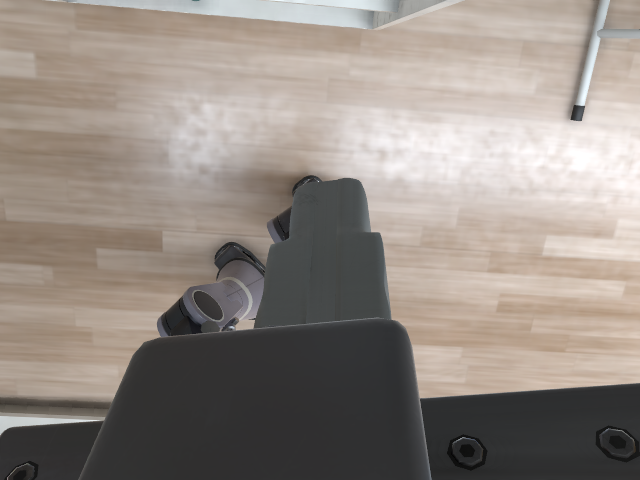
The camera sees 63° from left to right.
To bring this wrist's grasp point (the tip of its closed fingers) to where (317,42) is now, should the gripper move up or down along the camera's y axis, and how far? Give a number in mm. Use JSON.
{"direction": "up", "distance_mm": 499}

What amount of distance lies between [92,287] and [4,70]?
624mm

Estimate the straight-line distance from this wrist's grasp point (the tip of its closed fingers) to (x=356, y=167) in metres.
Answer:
1.296

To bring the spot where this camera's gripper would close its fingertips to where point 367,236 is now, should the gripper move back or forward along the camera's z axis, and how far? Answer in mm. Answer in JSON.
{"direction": "back", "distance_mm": 36}

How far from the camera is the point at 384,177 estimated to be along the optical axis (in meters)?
1.448

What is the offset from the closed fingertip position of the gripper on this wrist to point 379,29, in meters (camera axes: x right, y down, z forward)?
(0.137, -0.493, 1.071)

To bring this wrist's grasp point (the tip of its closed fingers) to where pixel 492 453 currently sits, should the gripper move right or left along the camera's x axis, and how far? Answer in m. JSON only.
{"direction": "right", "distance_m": 0.017}

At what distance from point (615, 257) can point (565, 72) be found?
1.902ft

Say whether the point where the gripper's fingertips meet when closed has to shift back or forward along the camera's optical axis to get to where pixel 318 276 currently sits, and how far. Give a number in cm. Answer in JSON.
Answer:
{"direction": "back", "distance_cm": 4.4}

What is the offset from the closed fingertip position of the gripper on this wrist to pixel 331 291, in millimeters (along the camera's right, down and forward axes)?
(-2, 17, -49)

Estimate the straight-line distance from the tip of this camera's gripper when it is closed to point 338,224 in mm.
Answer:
29

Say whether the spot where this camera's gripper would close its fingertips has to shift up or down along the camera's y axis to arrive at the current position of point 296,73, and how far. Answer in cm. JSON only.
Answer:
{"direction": "up", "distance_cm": 42.7}

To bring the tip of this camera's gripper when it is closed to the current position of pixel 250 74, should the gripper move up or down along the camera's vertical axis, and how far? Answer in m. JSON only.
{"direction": "up", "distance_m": 0.424}

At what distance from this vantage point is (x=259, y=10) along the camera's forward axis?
1.224m

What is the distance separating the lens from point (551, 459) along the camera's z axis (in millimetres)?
62

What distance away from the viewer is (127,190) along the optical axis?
1.436 metres

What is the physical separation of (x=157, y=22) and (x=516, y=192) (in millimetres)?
1066

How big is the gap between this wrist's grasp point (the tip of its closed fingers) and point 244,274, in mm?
1198

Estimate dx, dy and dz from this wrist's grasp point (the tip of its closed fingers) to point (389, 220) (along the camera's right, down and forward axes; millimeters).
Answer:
(196, -50, 1333)

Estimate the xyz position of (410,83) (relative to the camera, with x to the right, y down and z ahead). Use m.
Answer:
(0.239, -0.413, 1.366)
